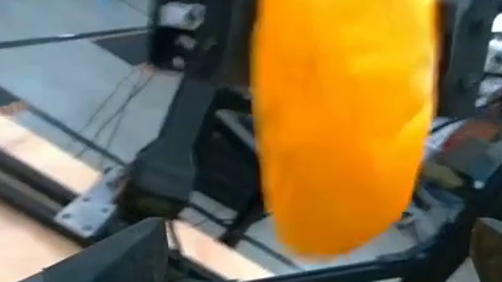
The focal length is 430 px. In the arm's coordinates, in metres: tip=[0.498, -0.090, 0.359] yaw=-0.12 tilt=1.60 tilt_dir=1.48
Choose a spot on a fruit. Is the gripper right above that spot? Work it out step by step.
Fruit: at (351, 84)
Spot straight below the gripper: below the picture
Offset right in the picture ≈ -0.013 m
Offset up in the picture ≈ 0.016 m
Picture right, in the arm's axes = (cos(yaw), sin(yaw)) = (cos(-0.12), sin(-0.12)) = (0.993, -0.120)
Picture up, in the arm's axes = (-sin(yaw), cos(yaw)) = (0.120, 0.993)
Move = offset right × picture right + offset up × picture up = -0.013 × (0.993, -0.120) + 0.016 × (0.120, 0.993) = (-0.011, 0.017) m
Goal = tip + move = (0.498, -0.090) + (-0.011, 0.017) = (0.487, -0.073) m
Length of the move = √((-0.011)² + 0.017²) = 0.02025 m
Lined up (within 0.02 m)? 0.02025 ≥ 0.02, so no
